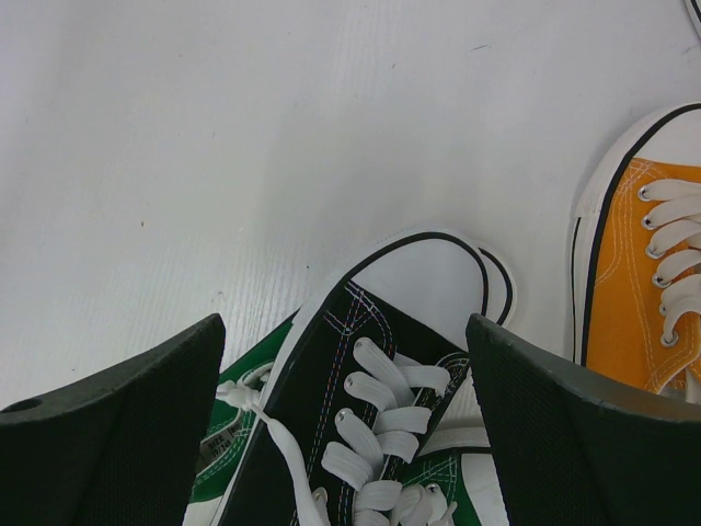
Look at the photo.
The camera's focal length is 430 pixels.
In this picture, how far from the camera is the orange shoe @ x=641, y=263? 23.7 centimeters.
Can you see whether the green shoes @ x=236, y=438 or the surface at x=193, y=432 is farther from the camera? The green shoes @ x=236, y=438.
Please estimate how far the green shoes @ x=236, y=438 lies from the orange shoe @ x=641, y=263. 24.8 centimeters.
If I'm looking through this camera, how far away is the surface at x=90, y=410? 7.2 centimeters.
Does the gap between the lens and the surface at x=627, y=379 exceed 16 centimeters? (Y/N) Y.
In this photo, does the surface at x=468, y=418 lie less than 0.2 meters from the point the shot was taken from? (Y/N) N.
